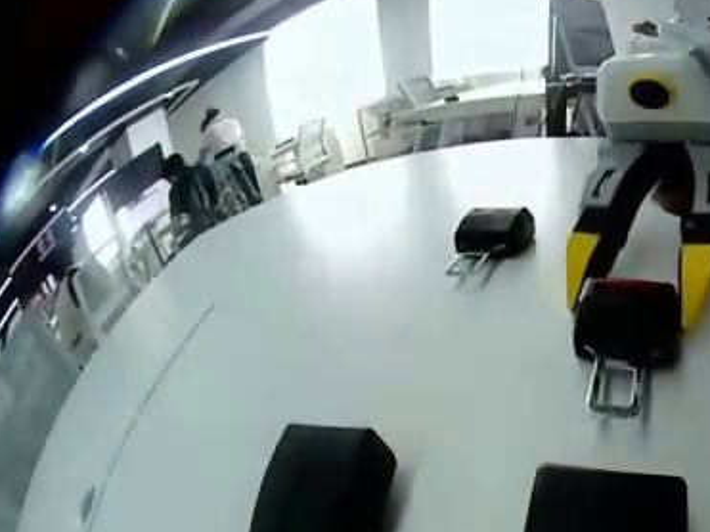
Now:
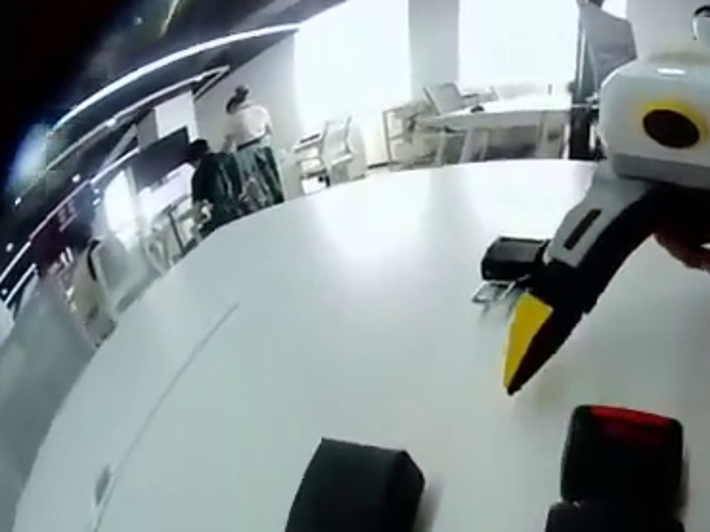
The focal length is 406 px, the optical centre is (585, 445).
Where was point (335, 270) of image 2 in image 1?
[310, 261]
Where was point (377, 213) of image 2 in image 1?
[352, 203]
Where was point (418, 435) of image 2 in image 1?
[390, 417]
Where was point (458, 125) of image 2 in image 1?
[433, 116]
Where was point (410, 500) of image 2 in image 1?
[380, 481]
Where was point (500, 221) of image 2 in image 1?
[475, 197]
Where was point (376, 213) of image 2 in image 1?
[350, 203]
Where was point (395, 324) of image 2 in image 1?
[369, 305]
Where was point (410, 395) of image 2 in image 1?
[385, 373]
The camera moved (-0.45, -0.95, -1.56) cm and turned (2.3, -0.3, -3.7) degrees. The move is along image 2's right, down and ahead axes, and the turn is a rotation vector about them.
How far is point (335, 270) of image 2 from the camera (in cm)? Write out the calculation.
In image 1: (310, 261)
Lens distortion: too large to triangulate
Depth ≈ 32.2 cm
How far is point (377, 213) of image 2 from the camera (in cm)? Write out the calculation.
In image 1: (352, 203)
Lens distortion: too large to triangulate
Depth ≈ 42.4 cm
